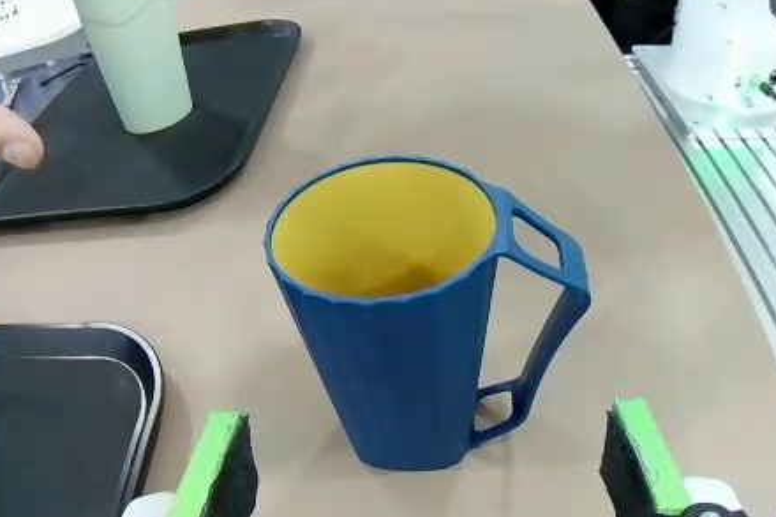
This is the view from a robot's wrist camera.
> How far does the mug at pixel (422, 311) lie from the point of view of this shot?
Seen from the camera, the mug at pixel (422, 311) lies at a depth of 18.6 centimetres.
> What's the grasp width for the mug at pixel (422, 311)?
The estimated width of the mug at pixel (422, 311) is 9.9 centimetres.
